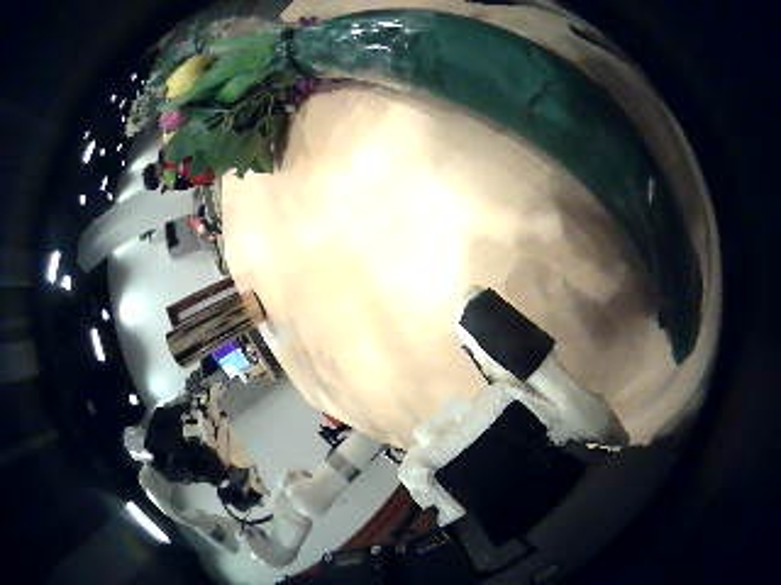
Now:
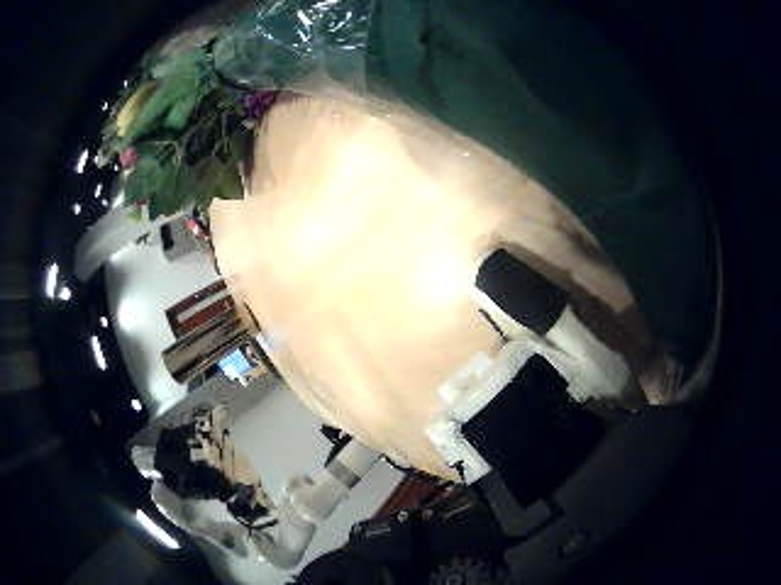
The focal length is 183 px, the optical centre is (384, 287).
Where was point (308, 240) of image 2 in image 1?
[335, 203]
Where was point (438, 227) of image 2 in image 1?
[441, 177]
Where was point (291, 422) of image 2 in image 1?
[289, 423]
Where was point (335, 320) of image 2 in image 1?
[351, 278]
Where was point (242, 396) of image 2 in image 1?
[242, 395]
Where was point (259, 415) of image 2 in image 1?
[258, 415]
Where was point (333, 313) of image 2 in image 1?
[350, 270]
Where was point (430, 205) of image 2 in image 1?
[435, 162]
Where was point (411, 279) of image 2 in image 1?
[421, 220]
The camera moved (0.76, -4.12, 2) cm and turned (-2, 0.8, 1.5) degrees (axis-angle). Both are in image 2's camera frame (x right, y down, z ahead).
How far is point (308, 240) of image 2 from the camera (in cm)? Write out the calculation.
Same point in image 1: (335, 203)
Lens distortion: small
Corrected for the turn = (335, 203) rotated by (2, -0.8, -1.5) degrees = (329, 196)
Shift in y = 196 - 240 = -44 px
Pixels from centre = 196 - 287 = -91 px
Depth = (focal length * move down - pixels from centre * move ahead) / shift = (183 * (-4.12) - (-91) * 2) / (-44) = (-753.96 - (-182)) / (-44) = -571.96 / (-44) = 13.0 cm
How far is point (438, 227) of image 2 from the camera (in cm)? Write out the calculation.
Same point in image 1: (441, 177)
Lens distortion: too large to triangulate
Estimated depth ~ 6.7 cm
